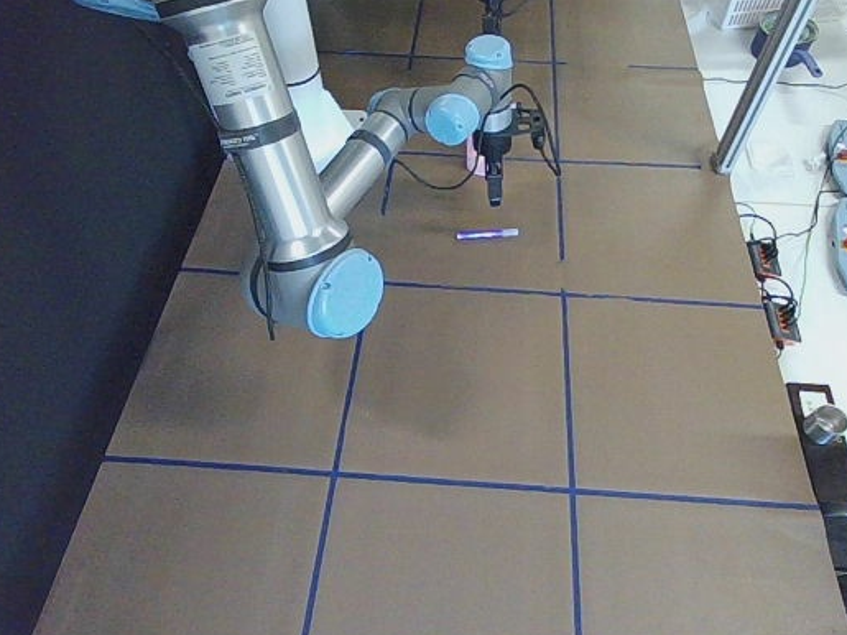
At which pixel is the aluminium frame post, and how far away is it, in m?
(767, 83), 1.236 m
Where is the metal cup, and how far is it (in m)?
(826, 423), 1.092 m
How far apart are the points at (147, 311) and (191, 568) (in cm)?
62.1
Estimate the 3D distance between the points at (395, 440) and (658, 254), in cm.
68.7
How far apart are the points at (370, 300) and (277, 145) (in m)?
0.226
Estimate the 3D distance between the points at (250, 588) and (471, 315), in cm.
60.7
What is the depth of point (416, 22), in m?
1.815
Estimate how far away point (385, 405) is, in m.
1.095
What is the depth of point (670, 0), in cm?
188.3
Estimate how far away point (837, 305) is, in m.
1.351
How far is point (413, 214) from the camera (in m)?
1.361
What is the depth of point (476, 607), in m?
0.906
